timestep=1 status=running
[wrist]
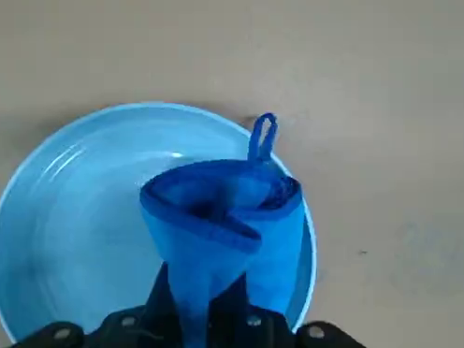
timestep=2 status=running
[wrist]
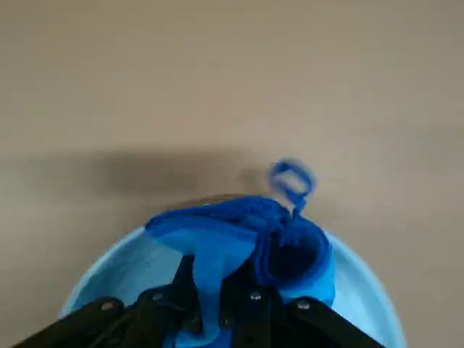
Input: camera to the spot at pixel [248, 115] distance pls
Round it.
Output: 18 centimetres
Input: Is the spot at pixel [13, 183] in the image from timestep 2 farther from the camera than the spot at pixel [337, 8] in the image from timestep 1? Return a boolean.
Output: False
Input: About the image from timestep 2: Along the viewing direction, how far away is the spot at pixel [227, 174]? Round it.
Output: 18 centimetres
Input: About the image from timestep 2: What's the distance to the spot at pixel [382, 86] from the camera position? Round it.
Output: 18 centimetres
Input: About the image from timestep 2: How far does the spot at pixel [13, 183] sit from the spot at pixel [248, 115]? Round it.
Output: 15 centimetres
